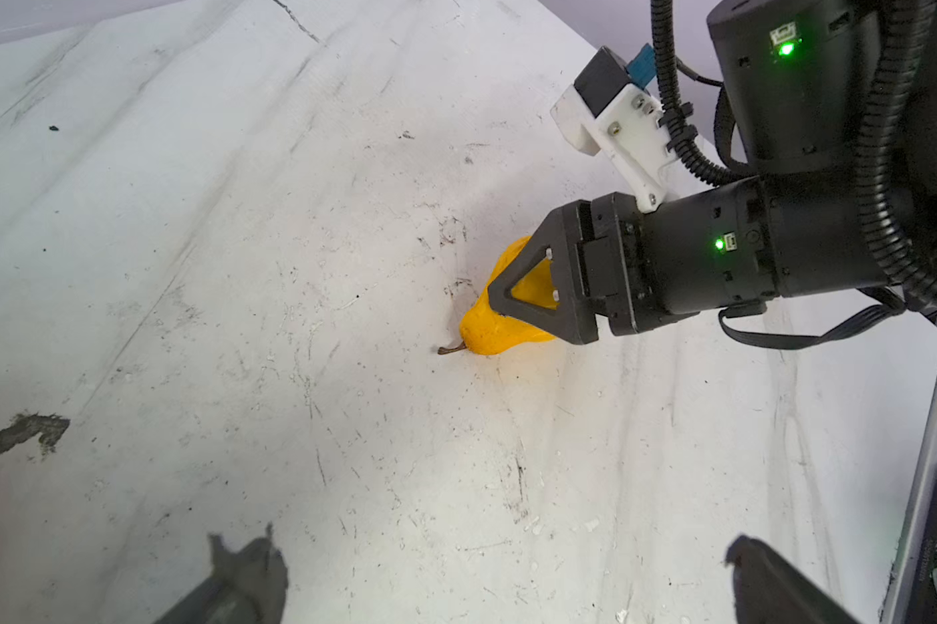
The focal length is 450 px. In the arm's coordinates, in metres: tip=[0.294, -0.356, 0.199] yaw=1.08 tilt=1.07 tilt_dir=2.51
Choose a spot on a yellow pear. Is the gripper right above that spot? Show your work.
Yellow pear: at (487, 335)
Spot straight below the gripper: (434, 601)
Error right in the picture: about 0.018 m
Error up in the picture: about 0.140 m
Picture right, in the arm's axes = (cos(yaw), sin(yaw)) = (cos(1.08), sin(1.08)) = (0.471, 0.882)
Picture up, in the arm's axes = (-sin(yaw), cos(yaw)) = (-0.882, 0.471)
Move = error right * picture right + error up * picture up = 0.018 * (0.471, 0.882) + 0.140 * (-0.882, 0.471) = (-0.115, 0.082) m
New position = tip + move = (0.294, -0.356) + (-0.115, 0.082) = (0.179, -0.274) m
Distance to move = sqrt((-0.115)^2 + 0.082^2) = 0.141 m
Lined up (within 0.02 m)? 0.141 >= 0.02, so no
